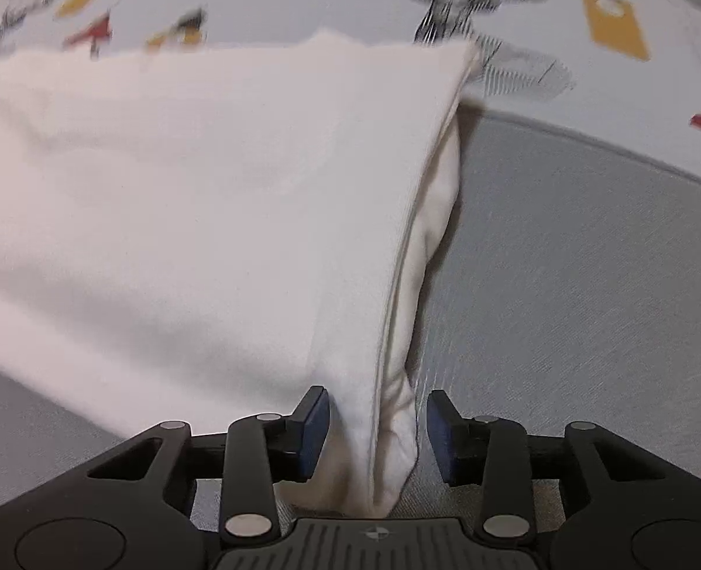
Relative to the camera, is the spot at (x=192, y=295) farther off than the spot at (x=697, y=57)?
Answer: Nope
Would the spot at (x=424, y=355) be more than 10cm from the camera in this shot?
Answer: Yep
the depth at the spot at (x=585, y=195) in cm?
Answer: 23.8
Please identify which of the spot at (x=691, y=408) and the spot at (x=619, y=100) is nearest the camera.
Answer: spot at (x=691, y=408)
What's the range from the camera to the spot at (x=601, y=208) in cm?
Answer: 23.4
